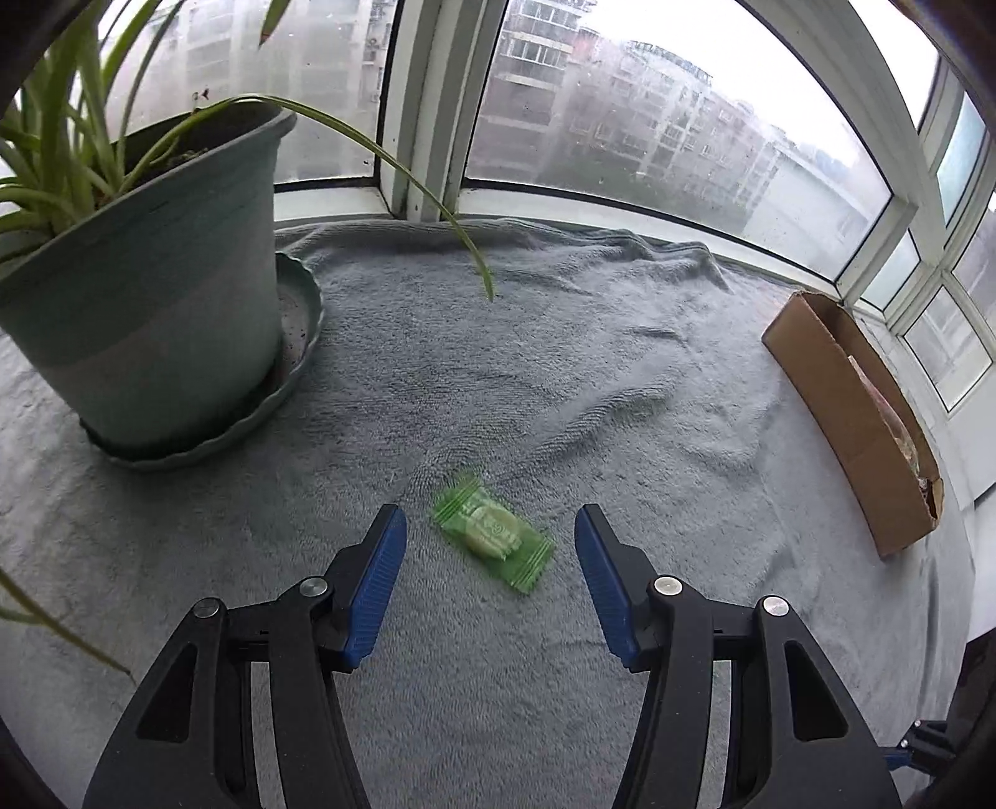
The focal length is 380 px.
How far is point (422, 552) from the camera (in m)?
0.131
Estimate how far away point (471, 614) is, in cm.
12.2
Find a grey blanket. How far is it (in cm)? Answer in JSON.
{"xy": [617, 378], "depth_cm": 20.6}
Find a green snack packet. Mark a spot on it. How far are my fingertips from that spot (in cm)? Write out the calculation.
Where the fingertips would meet: pixel (490, 513), depth ≈ 13.1 cm
Green snack packet: pixel (513, 551), depth ≈ 13.7 cm
Forward = object depth − fingertip depth = 13.7 − 13.1 = 0.6 cm
Right of the fingertips ≈ 0.9 cm
Down from the fingertips ≈ 1.7 cm
Total distance = √(forward² + right² + down²) = √(0.6² + 0.9² + 1.7²) = 2.0 cm
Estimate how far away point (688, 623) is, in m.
0.061
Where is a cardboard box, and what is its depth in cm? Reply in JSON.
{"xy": [810, 338], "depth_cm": 23.6}
